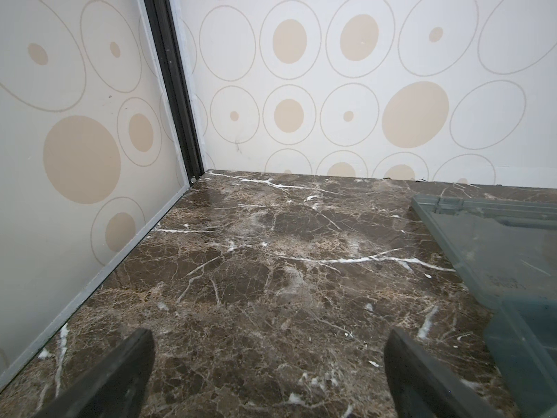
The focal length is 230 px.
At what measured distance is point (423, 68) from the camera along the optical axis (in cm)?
39.1

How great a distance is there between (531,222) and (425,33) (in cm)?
29.4

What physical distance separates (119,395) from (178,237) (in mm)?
268

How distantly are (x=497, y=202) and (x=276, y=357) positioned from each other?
15.07 inches

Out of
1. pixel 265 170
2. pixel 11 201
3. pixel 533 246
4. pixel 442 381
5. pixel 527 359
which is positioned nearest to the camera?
pixel 442 381

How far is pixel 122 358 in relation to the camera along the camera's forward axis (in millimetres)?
74

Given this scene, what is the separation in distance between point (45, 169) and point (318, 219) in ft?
1.11

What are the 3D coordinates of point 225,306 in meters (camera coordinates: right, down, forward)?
(-0.055, 0.093, 0.236)

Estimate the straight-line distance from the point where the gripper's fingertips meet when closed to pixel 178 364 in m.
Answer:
0.14

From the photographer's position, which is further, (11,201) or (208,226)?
(208,226)

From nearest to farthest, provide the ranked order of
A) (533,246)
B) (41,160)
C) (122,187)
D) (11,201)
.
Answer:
(11,201), (41,160), (533,246), (122,187)

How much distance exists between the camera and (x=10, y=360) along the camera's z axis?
9.06 inches

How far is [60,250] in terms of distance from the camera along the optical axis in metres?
0.27

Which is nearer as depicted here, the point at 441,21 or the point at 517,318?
the point at 517,318

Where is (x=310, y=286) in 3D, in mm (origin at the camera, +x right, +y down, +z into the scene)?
(33, 78, 255)

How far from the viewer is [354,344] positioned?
0.21 meters

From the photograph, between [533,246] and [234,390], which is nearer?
[234,390]

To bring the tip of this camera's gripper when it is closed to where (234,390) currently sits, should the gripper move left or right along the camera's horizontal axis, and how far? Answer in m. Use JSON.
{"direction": "left", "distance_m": 0.029}

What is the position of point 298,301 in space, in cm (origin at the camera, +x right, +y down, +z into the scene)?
(2.0, 8.8, 24.1)

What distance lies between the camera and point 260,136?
0.49 metres

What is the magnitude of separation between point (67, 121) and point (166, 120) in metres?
0.20

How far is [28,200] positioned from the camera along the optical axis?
0.775 feet

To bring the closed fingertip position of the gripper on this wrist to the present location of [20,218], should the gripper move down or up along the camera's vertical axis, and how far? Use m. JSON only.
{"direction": "up", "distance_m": 0.042}

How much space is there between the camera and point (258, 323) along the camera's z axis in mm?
222

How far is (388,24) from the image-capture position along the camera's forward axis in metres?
0.37

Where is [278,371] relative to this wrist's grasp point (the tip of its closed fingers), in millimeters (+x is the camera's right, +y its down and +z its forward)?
(4, 72, 95)

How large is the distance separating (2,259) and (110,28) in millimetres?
300
